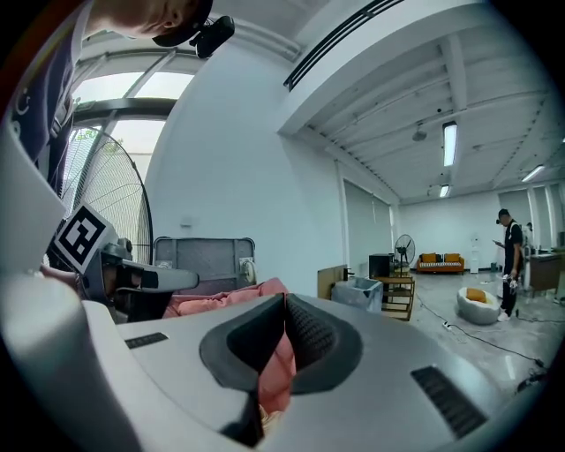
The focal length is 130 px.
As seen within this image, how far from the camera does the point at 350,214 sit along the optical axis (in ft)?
7.873

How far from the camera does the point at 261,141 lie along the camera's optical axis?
1328 millimetres

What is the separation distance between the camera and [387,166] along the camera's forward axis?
244.6cm

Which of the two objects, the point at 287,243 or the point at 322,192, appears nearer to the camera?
the point at 287,243

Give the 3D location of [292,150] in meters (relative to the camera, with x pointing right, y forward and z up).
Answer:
(0.102, 1.569, 0.981)

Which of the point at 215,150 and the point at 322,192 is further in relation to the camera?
the point at 322,192

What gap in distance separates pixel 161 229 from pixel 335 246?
1.996m

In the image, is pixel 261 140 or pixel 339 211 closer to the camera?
pixel 261 140

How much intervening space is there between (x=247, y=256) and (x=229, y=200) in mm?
514

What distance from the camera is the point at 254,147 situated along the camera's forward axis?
1.276 metres

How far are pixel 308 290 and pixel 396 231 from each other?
4.605m

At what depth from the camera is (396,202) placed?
4.019 metres

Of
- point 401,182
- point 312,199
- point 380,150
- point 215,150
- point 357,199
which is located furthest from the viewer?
point 401,182

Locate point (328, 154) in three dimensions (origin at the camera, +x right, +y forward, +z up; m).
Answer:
(0.745, 2.034, 1.220)

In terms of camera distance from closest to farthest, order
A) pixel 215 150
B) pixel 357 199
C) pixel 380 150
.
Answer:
1. pixel 215 150
2. pixel 380 150
3. pixel 357 199

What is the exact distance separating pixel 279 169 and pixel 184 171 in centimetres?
94.6

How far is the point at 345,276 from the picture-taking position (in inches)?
69.45

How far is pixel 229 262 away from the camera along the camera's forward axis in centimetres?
88.0

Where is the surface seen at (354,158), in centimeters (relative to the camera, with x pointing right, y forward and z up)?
(139.4, 232.0, 137.4)

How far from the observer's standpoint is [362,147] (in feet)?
6.506

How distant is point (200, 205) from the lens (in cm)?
97.0

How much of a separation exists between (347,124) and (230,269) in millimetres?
2244

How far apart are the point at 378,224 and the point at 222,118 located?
4.053 m
